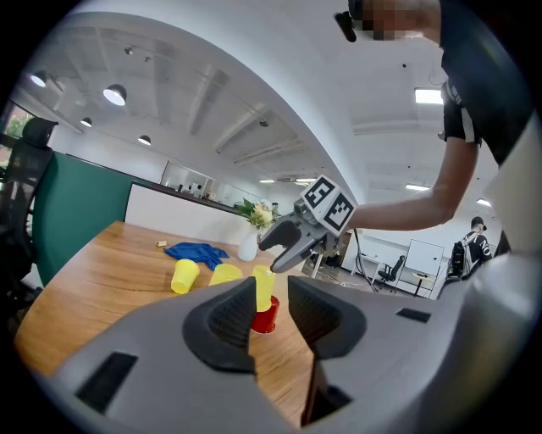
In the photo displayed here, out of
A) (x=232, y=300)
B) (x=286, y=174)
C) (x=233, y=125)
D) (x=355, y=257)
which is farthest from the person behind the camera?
(x=286, y=174)

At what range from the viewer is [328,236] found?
20.7 cm

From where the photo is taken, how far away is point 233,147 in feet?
15.043

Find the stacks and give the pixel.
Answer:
(263, 292)

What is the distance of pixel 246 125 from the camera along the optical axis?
3.172 meters

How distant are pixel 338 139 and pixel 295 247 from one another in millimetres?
2328

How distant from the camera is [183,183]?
460.5cm

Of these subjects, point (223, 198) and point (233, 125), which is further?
point (223, 198)

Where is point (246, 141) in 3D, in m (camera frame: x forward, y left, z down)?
(4.053, 0.888, -2.639)

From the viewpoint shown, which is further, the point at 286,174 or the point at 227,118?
the point at 286,174

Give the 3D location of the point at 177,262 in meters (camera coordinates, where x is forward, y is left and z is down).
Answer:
(0.309, 0.273, 0.134)

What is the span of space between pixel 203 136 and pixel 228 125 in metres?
1.563

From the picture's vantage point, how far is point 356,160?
2492mm

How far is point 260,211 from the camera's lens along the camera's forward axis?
61.5cm

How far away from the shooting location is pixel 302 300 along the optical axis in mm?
80

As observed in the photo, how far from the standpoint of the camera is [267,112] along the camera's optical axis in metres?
2.569

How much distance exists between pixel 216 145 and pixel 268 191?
3.029 meters

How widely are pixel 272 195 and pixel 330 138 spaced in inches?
166.47
